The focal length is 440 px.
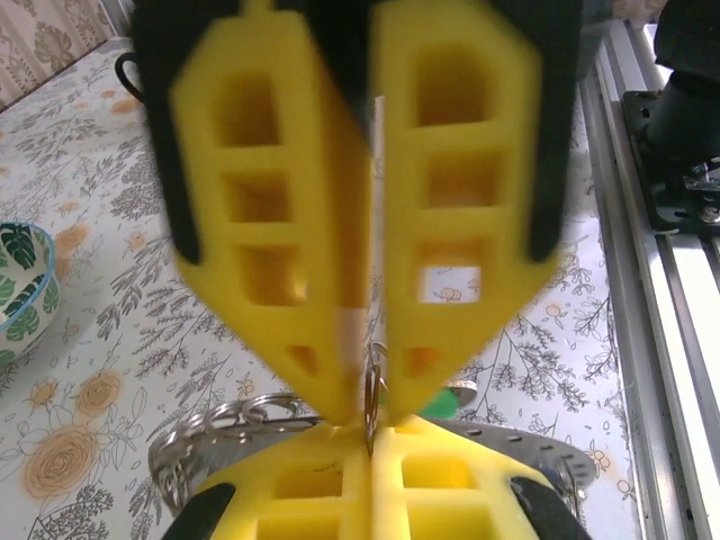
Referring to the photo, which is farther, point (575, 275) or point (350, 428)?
point (575, 275)

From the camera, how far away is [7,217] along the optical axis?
411 mm

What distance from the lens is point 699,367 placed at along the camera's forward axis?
0.254 meters

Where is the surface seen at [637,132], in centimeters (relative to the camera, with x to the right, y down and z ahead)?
(24.8, -12.6, 39.4)

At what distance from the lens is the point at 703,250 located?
1.021 feet

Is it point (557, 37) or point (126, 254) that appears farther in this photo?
point (126, 254)

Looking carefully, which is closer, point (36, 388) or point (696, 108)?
point (36, 388)

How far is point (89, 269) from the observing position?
0.354 metres

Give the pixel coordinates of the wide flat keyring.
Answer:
(548,456)

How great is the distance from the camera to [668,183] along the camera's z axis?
0.345 metres

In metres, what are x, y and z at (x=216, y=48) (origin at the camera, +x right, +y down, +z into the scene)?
(-0.020, -0.030, 0.058)

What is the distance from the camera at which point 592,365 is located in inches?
10.24

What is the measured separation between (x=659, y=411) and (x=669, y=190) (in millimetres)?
189

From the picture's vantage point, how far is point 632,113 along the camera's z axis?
41.6cm

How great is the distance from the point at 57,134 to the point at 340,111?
58.4 cm

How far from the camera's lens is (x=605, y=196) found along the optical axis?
35.8 centimetres

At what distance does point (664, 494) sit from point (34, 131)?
68.6cm

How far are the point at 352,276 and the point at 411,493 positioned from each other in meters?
0.034
